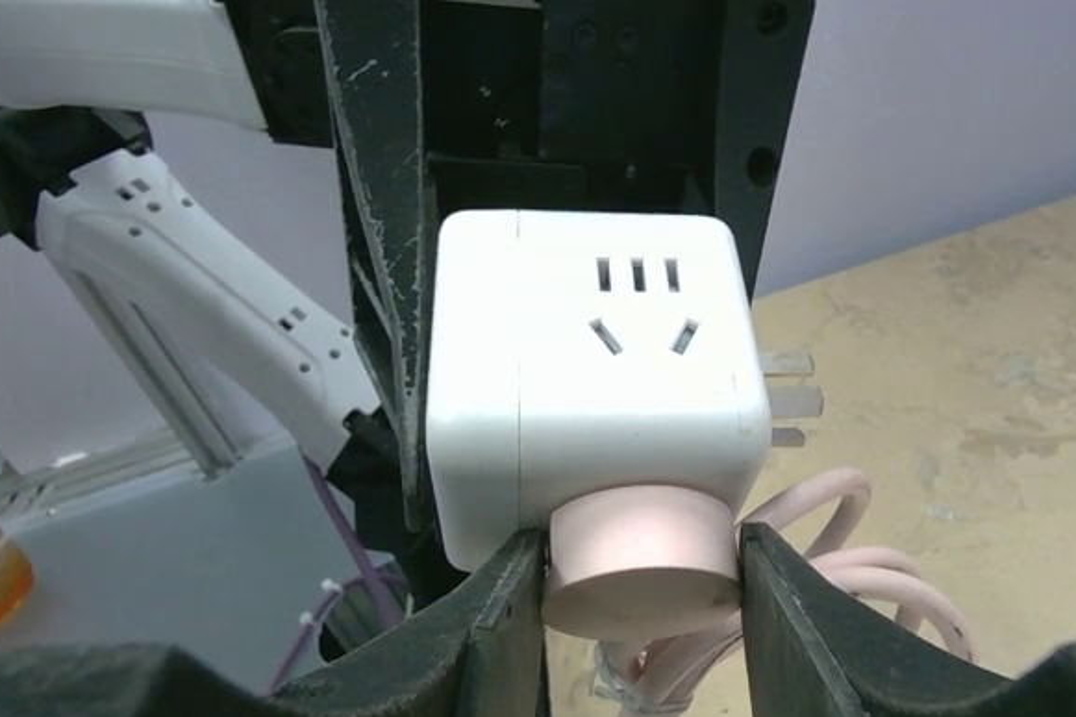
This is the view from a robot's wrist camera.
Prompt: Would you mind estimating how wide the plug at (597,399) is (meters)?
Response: 0.056 m

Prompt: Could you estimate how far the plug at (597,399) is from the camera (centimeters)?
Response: 13.0 cm

